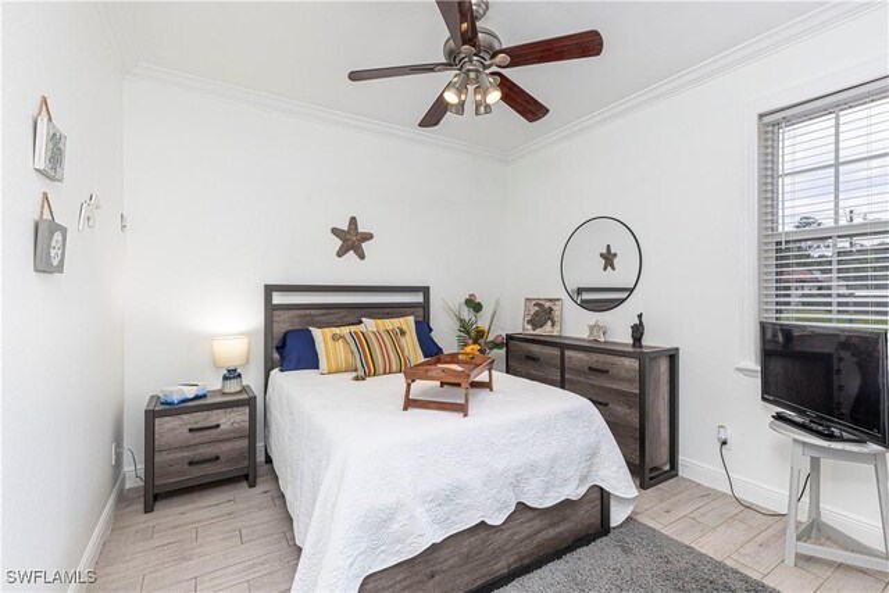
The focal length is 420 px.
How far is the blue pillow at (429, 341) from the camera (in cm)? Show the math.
Edge pixels: (421, 320), (434, 356)
Real span ≈ 33.7 cm
Span in pixels = sqrt((434 - 421)^2 + (356 - 320)^2) = 38 px
Depth = focal length * real span / span in pixels = 420 * 33.7 / 38 = 372.5 cm
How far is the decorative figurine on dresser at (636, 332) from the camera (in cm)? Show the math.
Edge pixels: (637, 313), (637, 348)
Real span ≈ 25.7 cm
Span in pixels = 348 - 313 = 35 px
Depth = focal length * real span / span in pixels = 420 * 25.7 / 35 = 308.4 cm
